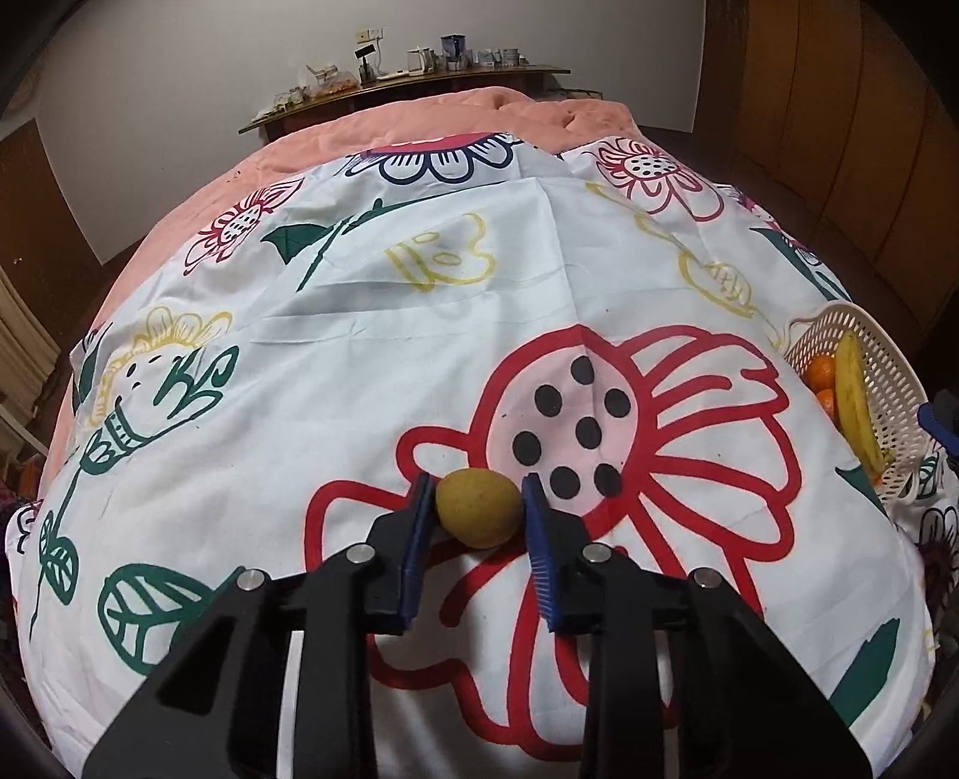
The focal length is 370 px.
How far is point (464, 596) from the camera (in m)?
0.105
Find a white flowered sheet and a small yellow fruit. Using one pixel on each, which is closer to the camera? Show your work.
White flowered sheet: at (584, 317), depth ≈ 16.2 cm
Small yellow fruit: at (478, 504), depth ≈ 10.5 cm
Compare the depths: 10.5 < 16.2
Answer: small yellow fruit
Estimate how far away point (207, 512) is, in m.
0.107
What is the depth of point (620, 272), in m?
0.172
